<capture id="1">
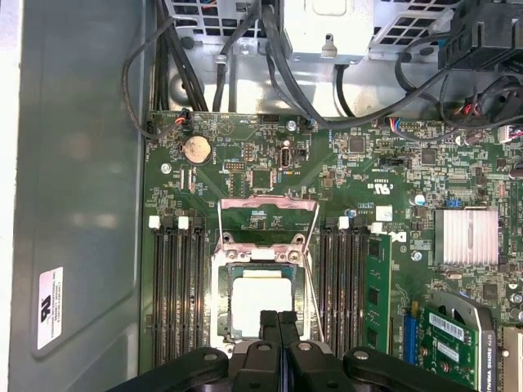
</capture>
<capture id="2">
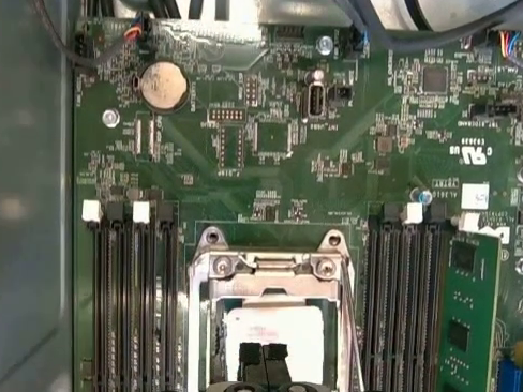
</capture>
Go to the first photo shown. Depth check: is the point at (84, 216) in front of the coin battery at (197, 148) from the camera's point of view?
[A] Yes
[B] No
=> A
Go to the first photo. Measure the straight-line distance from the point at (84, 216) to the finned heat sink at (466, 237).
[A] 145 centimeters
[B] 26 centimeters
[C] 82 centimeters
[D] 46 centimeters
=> B
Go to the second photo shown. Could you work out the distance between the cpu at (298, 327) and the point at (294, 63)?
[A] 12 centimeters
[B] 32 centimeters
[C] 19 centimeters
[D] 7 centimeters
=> A
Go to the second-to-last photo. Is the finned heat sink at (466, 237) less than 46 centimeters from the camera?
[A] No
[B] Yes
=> B
